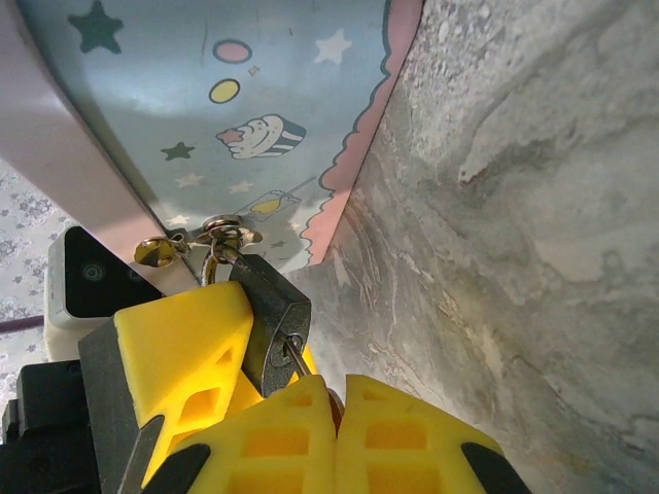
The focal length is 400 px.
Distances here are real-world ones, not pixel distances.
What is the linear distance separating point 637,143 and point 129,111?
75 mm

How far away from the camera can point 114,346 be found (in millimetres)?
116

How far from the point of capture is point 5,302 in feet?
2.158

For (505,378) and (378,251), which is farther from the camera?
(378,251)

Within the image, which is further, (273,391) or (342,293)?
(342,293)

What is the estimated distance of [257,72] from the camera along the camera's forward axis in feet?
0.238

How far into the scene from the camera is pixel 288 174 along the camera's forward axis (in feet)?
0.349

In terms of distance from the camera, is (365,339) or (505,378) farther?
(365,339)

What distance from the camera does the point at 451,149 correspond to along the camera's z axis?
0.234 feet

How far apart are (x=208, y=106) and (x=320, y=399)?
0.199 feet

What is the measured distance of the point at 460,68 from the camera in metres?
0.063

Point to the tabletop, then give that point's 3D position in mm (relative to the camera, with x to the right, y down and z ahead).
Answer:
[515, 206], at (27, -6, 59)

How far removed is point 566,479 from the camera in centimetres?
6.3

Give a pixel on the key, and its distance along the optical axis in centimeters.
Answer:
(297, 356), 11.5 centimeters

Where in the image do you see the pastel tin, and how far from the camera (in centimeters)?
(206, 94), 7.3 centimeters

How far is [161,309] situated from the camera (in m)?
0.112

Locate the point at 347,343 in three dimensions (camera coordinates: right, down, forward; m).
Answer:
(0.008, 0.048, 0.202)

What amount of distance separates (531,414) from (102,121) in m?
0.091

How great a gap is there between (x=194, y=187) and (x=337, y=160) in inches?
1.48

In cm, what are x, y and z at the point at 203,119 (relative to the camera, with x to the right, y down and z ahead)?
(-2.5, -2.5, 7.9)
